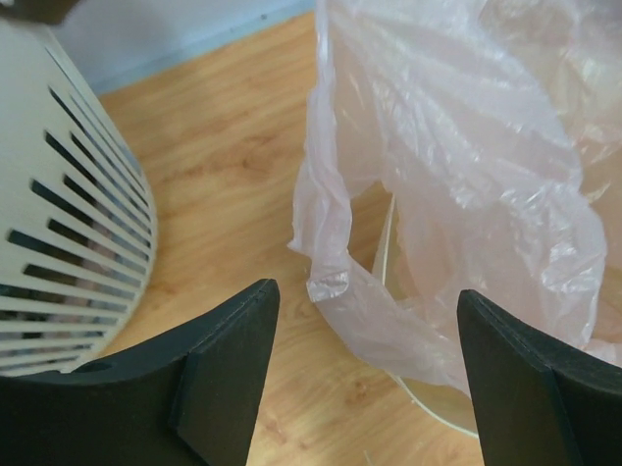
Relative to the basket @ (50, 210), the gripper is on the right.
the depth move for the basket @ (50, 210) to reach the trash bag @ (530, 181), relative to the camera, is closer
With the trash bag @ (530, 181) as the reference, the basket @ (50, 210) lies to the left in the picture.
